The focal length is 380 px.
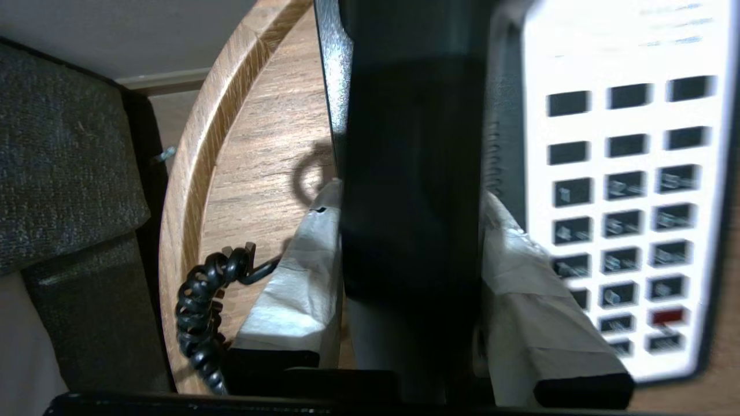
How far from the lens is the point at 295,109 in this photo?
180 mm

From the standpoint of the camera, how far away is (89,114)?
1.889 ft

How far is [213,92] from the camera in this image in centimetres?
17.6

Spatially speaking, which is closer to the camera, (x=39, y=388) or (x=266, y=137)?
(x=266, y=137)

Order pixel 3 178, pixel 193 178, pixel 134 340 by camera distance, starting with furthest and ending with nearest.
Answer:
pixel 134 340 → pixel 3 178 → pixel 193 178

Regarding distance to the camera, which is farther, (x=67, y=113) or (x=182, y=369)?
(x=67, y=113)

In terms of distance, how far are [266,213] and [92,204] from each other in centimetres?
50.0

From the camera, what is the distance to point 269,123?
182 millimetres

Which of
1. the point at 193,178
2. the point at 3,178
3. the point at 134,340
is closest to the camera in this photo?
the point at 193,178

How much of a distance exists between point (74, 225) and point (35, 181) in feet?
0.246

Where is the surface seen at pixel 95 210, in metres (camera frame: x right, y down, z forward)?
(-0.409, -0.005, 0.548)

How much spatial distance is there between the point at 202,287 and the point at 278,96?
0.320ft

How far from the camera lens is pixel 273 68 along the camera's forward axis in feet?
0.582

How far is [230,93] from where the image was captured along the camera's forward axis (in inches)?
6.95

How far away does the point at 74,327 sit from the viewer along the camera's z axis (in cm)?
50.9

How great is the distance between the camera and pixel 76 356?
50.2 centimetres

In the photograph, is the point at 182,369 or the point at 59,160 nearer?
the point at 182,369

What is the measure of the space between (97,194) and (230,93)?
0.515 m

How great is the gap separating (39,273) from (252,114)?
47.5 centimetres

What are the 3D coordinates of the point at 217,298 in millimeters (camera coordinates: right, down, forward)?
(-78, 42, 189)

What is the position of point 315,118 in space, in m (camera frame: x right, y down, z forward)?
(-0.027, -0.046, 0.181)

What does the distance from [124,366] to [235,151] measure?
1.964 ft

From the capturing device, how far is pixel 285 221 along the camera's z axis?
19.1 centimetres
